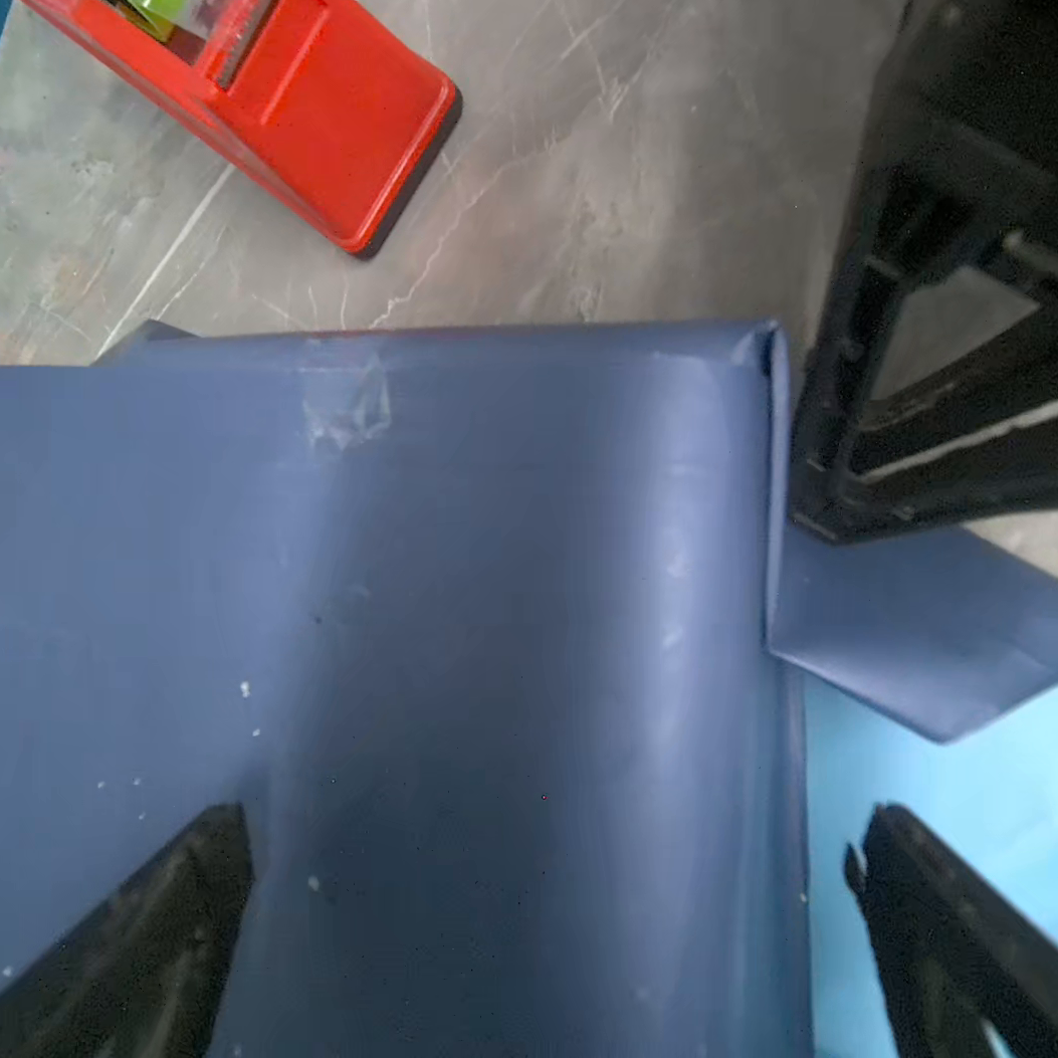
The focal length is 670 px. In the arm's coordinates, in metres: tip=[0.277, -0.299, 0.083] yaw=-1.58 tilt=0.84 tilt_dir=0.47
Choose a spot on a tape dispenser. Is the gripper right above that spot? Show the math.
Tape dispenser: pixel (301, 81)
Where the gripper would land: (554, 850)
Offset right in the picture ≈ -0.084 m
Offset up in the picture ≈ 0.166 m
Picture right, in the arm's axes = (cos(yaw), sin(yaw)) = (cos(-1.58), sin(-1.58)) = (-0.009, -1.000)
Picture up, in the arm's axes = (-sin(yaw), cos(yaw)) = (1.000, -0.009)
Move = offset right · picture right + offset up · picture up = -0.084 · (-0.009, -1.000) + 0.166 · (1.000, -0.009) = (0.167, 0.083) m
New position = tip + move = (0.277, -0.299) + (0.167, 0.083) = (0.444, -0.216) m
Length of the move = √(0.167² + 0.083²) = 0.186 m
Lined up (within 0.02 m)? 0.186 ≥ 0.02, so no
